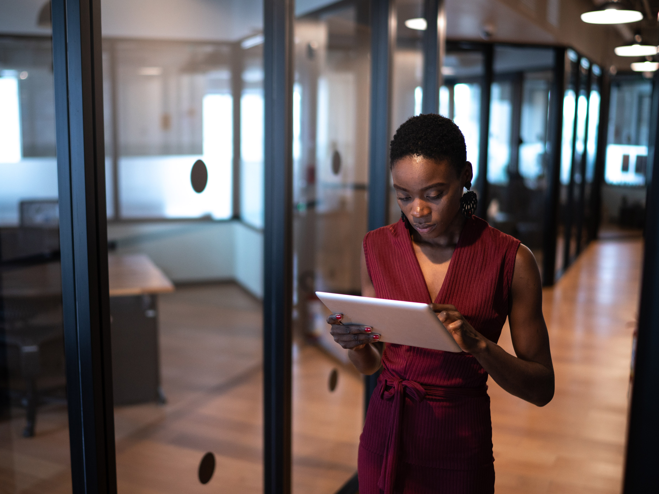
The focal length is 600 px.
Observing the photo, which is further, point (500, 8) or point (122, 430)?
point (500, 8)

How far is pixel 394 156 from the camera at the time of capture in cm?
132

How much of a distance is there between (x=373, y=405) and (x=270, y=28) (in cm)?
147

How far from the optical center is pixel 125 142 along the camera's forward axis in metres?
2.74

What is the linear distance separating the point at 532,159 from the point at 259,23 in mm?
5559

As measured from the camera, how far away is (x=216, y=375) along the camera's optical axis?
11.7 ft

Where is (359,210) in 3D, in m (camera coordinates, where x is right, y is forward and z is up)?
(0.23, 4.73, 0.29)

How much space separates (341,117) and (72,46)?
314 centimetres

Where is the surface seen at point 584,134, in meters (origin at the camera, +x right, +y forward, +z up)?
(3.48, 8.37, 1.54)

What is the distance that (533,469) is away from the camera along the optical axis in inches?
127

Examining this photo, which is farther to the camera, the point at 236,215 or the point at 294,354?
the point at 294,354

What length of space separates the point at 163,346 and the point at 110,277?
4.69ft

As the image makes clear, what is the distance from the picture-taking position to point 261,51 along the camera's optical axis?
2.55 metres

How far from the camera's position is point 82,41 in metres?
1.41

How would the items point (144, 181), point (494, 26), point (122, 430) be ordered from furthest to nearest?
point (494, 26) > point (144, 181) > point (122, 430)

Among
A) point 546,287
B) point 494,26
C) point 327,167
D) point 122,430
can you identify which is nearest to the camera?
point 122,430

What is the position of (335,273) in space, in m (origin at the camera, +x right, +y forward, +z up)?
(0.05, 4.85, -0.21)

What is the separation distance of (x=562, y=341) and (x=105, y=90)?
4.53 meters

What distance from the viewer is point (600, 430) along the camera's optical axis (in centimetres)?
383

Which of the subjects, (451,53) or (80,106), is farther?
(451,53)

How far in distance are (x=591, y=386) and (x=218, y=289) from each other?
293 cm

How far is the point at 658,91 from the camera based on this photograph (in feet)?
5.70

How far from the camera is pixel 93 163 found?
1.47 metres
